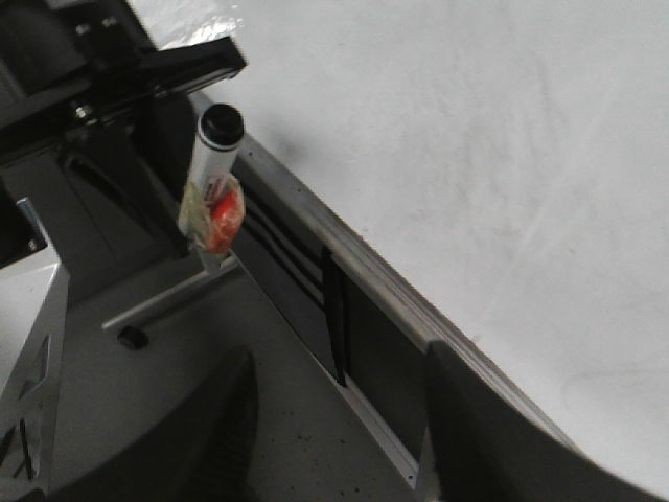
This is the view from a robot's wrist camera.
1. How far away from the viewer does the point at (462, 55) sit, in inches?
~11.3 in
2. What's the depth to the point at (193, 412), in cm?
~8.2 cm
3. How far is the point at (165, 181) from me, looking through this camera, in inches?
~10.2 in
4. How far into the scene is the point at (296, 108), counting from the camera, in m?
~0.372 m
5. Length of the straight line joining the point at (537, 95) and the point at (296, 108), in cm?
~17.5 cm
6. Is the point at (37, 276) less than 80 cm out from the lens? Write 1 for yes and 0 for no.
1
